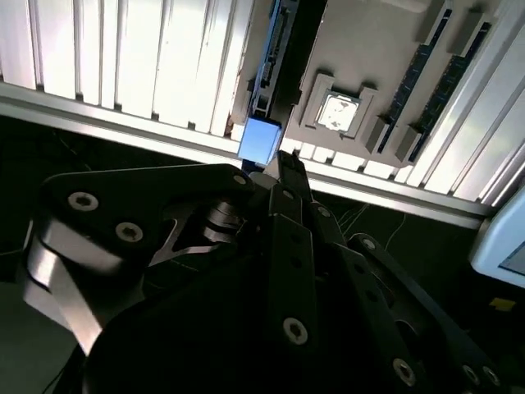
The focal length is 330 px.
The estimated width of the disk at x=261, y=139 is 0.021 m.
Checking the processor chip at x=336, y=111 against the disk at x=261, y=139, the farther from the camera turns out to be the processor chip.
